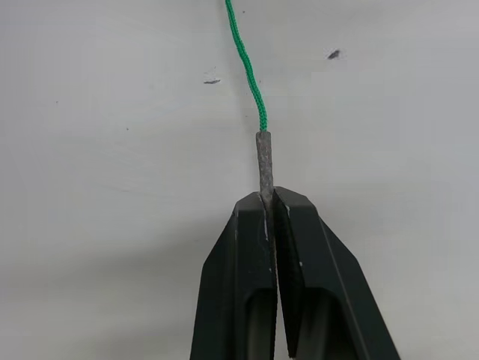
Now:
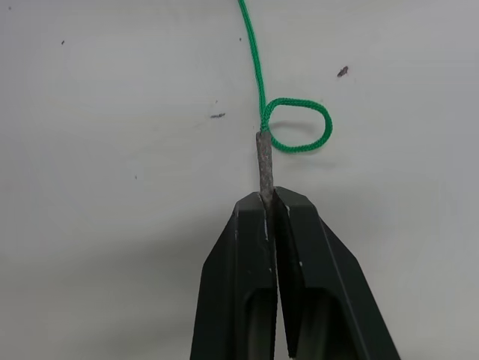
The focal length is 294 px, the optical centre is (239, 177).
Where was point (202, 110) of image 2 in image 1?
[197, 77]
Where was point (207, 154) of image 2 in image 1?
[198, 117]
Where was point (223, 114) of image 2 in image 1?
[217, 81]
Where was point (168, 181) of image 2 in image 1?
[158, 139]
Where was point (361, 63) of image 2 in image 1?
[353, 49]
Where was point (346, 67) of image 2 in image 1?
[338, 51]
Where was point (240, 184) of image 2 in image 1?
[225, 146]
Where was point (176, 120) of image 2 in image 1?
[172, 84]
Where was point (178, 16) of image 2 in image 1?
out of view
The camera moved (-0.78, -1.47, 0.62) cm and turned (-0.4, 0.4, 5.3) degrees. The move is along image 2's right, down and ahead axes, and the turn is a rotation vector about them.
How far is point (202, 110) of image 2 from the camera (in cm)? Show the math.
Match in image 1: (197, 77)
Lens distortion: small
Without the rotation = (197, 77) rotated by (0.4, -0.4, -5.3) degrees = (186, 79)
Parallax in y = 79 - 110 = -31 px
Pixels from centre = 79 - 177 = -98 px
Depth = (focal length * move down - pixels from centre * move ahead) / parallax = (294 * (-1.47) - (-98) * 0.62) / (-31) = (-432.18 - (-60.76)) / (-31) = -371.42 / (-31) = 12.0 cm
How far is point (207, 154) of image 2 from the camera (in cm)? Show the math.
Match in image 1: (198, 117)
Lens distortion: small
Without the rotation = (198, 117) rotated by (0.4, -0.4, -5.3) degrees = (190, 119)
Parallax in y = 119 - 154 = -35 px
Pixels from centre = 119 - 177 = -58 px
Depth = (focal length * move down - pixels from centre * move ahead) / parallax = (294 * (-1.47) - (-58) * 0.62) / (-35) = (-432.18 - (-35.96)) / (-35) = -396.22 / (-35) = 11.3 cm
